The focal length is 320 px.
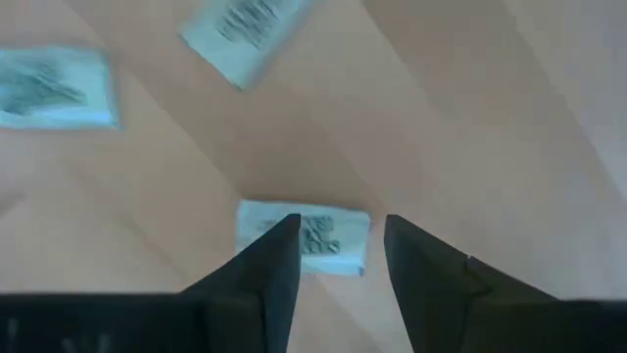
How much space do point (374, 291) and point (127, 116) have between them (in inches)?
5.64

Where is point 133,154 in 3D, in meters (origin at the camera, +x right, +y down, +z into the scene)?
(-0.080, -0.010, 0.141)

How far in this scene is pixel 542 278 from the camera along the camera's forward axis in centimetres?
16.7

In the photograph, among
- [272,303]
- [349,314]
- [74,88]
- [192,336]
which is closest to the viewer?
[192,336]

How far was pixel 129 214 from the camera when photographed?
0.147m

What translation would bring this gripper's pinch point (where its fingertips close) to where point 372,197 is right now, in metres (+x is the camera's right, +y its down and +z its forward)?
(0.018, -0.008, 0.043)

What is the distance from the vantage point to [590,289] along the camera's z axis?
170 mm

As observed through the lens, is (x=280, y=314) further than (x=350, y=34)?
No

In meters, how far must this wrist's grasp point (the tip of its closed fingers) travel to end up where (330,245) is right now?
0.045

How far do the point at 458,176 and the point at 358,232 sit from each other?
5.5 centimetres

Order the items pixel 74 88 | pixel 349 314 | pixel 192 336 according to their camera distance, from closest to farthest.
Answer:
pixel 192 336 < pixel 74 88 < pixel 349 314

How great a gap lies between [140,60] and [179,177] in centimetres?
5.2

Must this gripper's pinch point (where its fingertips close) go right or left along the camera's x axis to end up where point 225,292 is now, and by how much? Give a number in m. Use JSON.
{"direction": "left", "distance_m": 0.026}

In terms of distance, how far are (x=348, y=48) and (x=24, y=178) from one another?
155 millimetres

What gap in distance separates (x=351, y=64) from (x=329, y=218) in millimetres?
70

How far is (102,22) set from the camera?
0.425 ft

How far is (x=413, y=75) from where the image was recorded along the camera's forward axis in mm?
141

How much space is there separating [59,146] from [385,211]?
5.93 inches

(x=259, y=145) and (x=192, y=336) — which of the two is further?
(x=259, y=145)

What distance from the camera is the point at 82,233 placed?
0.148 meters

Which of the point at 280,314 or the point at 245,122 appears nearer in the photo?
the point at 280,314

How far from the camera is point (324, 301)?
0.533 feet

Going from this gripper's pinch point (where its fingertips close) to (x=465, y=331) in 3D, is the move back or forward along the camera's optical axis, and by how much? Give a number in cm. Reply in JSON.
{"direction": "back", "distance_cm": 5.1}

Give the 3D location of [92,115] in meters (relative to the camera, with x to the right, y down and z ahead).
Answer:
(-0.095, -0.026, 0.136)

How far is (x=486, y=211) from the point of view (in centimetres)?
15.7

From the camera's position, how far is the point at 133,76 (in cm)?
13.5

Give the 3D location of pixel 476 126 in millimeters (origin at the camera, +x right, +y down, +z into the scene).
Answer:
(76, -23, 148)
